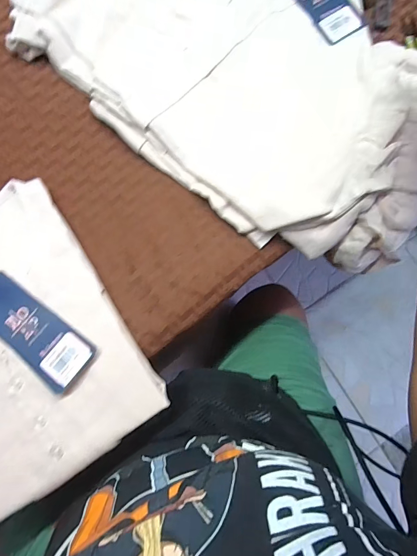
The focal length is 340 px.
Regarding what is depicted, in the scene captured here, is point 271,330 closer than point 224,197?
No

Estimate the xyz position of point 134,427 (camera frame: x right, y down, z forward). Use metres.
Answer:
(-0.064, 0.131, 0.303)

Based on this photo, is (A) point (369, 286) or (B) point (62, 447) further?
(A) point (369, 286)

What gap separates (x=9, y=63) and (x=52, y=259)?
25.3 cm

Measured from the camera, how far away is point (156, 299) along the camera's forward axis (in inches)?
13.37

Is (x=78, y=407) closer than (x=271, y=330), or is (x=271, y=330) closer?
(x=78, y=407)

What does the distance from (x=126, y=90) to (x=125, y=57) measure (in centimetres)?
4.8

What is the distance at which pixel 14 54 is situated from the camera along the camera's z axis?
0.380 m

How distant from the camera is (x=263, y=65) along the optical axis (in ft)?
1.141

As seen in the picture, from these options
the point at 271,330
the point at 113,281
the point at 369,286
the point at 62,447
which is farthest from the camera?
the point at 369,286

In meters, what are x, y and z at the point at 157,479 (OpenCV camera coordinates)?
(-0.042, 0.167, 0.289)

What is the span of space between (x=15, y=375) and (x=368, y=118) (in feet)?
1.317

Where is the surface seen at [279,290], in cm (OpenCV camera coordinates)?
(13.5, 2.3, 62.9)

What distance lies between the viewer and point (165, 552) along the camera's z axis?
0.196 m

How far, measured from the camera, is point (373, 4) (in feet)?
1.382

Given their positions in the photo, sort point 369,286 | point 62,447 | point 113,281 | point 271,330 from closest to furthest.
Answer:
point 62,447 → point 113,281 → point 271,330 → point 369,286

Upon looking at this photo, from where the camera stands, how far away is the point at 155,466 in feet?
0.998

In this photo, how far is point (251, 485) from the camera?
0.686 ft

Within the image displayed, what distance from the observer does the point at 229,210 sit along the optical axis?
1.115 feet

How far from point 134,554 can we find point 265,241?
26.4cm

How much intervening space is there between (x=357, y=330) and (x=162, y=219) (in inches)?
33.43

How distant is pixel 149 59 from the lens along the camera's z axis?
0.351 metres

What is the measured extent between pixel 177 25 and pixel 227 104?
0.109 m
